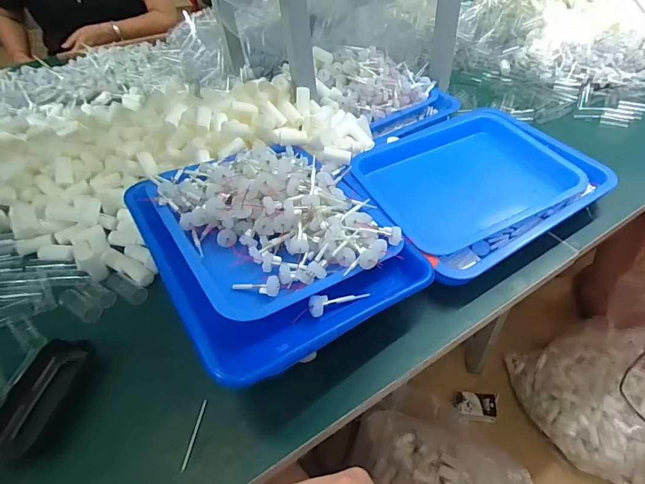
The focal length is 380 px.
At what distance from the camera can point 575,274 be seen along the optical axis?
4.272 feet

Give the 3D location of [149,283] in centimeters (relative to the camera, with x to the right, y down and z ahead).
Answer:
(-21.0, 5.0, 49.4)

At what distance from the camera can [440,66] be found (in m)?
0.741

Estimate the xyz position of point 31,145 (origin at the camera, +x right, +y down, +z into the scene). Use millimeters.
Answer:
(-450, -152, 647)

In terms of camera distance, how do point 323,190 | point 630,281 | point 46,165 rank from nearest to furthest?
1. point 323,190
2. point 46,165
3. point 630,281

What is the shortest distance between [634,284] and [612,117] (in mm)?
355

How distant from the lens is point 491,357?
3.607 ft

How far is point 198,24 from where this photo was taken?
0.963 m

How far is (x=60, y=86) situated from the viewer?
34.85 inches

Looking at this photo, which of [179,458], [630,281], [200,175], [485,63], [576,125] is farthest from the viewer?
[485,63]

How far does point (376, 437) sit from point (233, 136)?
1.974 ft

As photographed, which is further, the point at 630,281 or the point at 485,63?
the point at 485,63

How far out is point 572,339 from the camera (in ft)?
3.150

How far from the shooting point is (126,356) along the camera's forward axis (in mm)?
423

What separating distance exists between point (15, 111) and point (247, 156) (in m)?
0.577

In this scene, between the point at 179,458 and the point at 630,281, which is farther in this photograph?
the point at 630,281

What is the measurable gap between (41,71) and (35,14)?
1.848 ft

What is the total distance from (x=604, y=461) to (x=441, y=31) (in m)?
1.012

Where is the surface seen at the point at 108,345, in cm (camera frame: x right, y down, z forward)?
(-22.5, 11.0, 43.2)

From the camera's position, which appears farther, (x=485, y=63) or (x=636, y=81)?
(x=485, y=63)

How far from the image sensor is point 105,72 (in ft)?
2.988

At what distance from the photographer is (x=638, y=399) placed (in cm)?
84.6

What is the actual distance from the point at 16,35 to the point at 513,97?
5.143 feet
